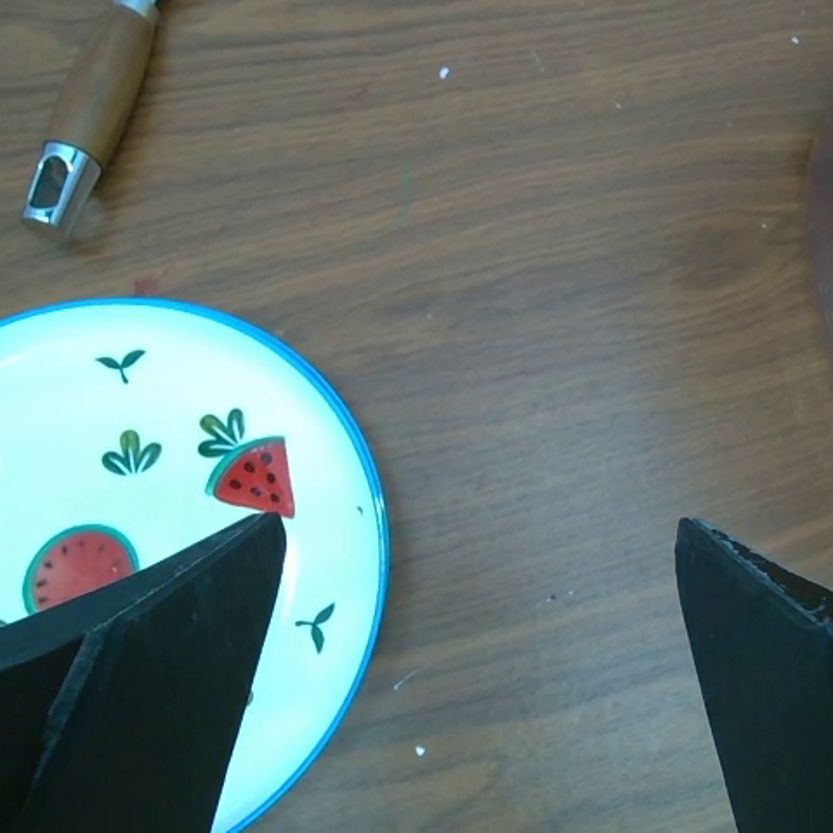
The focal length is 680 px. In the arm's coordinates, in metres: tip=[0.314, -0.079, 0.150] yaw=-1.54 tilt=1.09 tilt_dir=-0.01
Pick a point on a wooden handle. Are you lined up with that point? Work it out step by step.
Wooden handle: pixel (108, 70)
Where the gripper would land if it went straight down: (464, 563)
Gap right in the image ≈ -0.158 m
Gap up in the image ≈ 0.206 m
Image right, in the arm's axes = (cos(yaw), sin(yaw)) = (cos(-1.54), sin(-1.54)) = (0.031, -1.000)
Image up, in the arm's axes = (-sin(yaw), cos(yaw)) = (1.000, 0.031)
Move = gap right × image right + gap up × image up = -0.158 × (0.031, -1.000) + 0.206 × (1.000, 0.031) = (0.201, 0.164) m
Target = tip + move = (0.314, -0.079) + (0.201, 0.164) = (0.515, 0.085) m
Distance to move = √(0.201² + 0.164²) = 0.259 m
Lined up (within 0.02 m)? 0.259 ≥ 0.02, so no
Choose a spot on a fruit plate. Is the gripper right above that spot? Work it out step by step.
Fruit plate: pixel (124, 426)
Where the gripper would land if it went straight down: (464, 563)
Gap right in the image ≈ -0.134 m
Gap up in the image ≈ 0.050 m
Image right, in the arm's axes = (cos(yaw), sin(yaw)) = (cos(-1.54), sin(-1.54)) = (0.031, -1.000)
Image up, in the arm's axes = (-sin(yaw), cos(yaw)) = (1.000, 0.031)
Move = gap right × image right + gap up × image up = -0.134 × (0.031, -1.000) + 0.050 × (1.000, 0.031) = (0.046, 0.136) m
Target = tip + move = (0.314, -0.079) + (0.046, 0.136) = (0.360, 0.057) m
Distance to move = √(0.046² + 0.136²) = 0.144 m
Lined up (within 0.02 m)? 0.144 ≥ 0.02, so no
